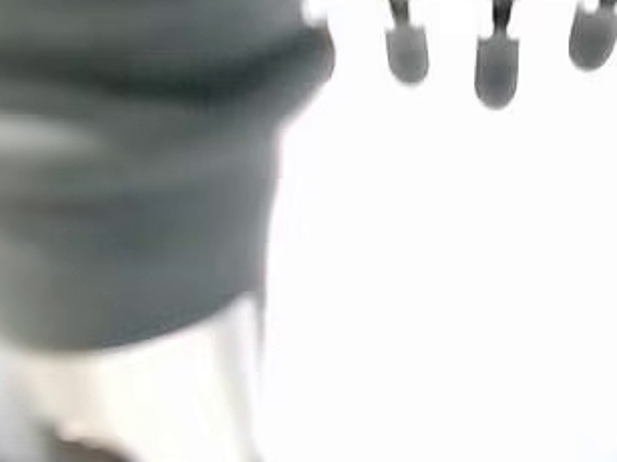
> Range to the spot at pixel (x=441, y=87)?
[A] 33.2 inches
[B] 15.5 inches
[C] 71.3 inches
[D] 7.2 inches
[D]
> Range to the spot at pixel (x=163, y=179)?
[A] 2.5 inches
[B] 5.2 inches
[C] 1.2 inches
[A]
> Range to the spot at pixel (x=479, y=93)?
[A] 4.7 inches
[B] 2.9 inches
[A]
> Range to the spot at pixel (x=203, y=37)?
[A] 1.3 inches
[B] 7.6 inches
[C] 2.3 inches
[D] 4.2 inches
[C]
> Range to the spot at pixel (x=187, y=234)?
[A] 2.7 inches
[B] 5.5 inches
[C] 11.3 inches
[A]
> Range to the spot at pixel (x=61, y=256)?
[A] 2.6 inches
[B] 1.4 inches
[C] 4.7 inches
[A]
